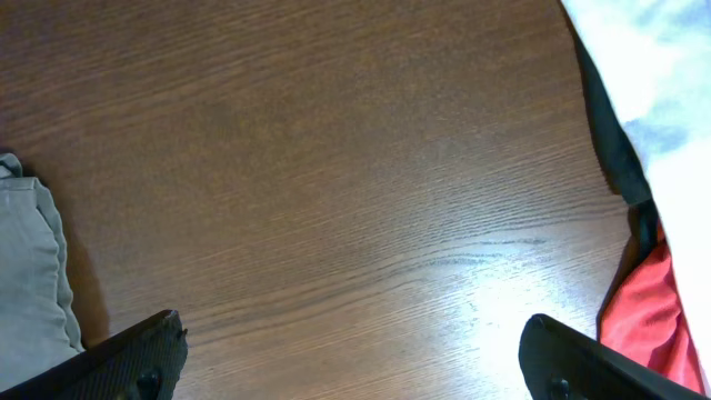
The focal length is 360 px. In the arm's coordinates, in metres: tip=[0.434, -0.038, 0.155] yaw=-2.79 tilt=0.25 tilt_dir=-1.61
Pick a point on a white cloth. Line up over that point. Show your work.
White cloth: pixel (646, 37)
Spot straight below the gripper: (331, 201)
Offset right in the picture ≈ 0.196 m
Offset up in the picture ≈ 0.108 m
Picture right, in the arm's axes = (cos(yaw), sin(yaw)) = (cos(-2.79), sin(-2.79)) = (-0.939, -0.344)
Picture up, in the arm's axes = (-sin(yaw), cos(yaw)) = (0.344, -0.939)
Move = offset right × picture right + offset up × picture up = 0.196 × (-0.939, -0.344) + 0.108 × (0.344, -0.939) = (-0.147, -0.169) m
Target = tip + move = (0.434, -0.038) + (-0.147, -0.169) = (0.287, -0.207) m
Distance to move = √((-0.147)² + (-0.169)²) = 0.224 m
Already lined up (within 0.02 m)? 0.224 ≥ 0.02, so no
